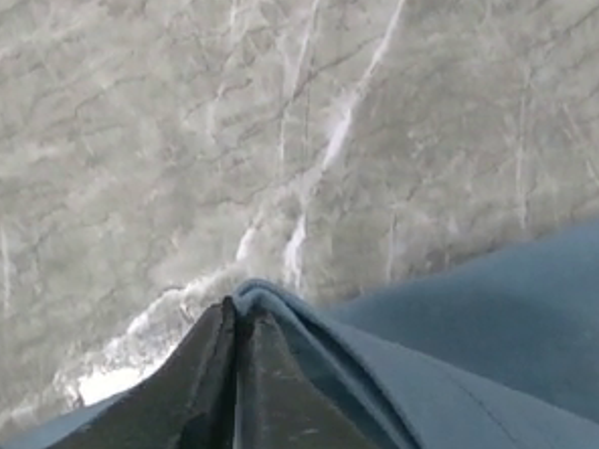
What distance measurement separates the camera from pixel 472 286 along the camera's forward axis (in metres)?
0.242

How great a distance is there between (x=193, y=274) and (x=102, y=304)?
0.031 meters

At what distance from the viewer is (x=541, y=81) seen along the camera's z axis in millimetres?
254

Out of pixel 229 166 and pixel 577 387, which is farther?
pixel 229 166

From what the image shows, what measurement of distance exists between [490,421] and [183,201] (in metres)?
0.116

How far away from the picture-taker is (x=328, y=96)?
0.846 feet

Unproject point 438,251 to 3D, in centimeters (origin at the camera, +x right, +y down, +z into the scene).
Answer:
(4.3, 0.8, 24.9)

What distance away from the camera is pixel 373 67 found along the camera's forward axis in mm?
258

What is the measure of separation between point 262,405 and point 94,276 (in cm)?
17.1

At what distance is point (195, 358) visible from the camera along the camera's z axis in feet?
0.371

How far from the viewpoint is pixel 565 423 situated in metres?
0.228

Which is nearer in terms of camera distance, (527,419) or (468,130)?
(527,419)

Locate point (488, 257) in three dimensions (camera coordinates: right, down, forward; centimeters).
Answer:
(5.8, 1.0, 24.4)

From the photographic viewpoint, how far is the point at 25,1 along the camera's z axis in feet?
0.885

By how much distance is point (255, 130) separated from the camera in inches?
10.16

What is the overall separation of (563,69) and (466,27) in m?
0.033

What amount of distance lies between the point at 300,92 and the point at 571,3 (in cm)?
9.1

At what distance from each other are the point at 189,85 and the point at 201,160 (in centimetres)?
2.6

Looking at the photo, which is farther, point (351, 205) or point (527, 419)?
point (351, 205)

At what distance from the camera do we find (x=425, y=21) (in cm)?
25.9

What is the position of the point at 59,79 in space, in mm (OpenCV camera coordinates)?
(-81, -49, 265)
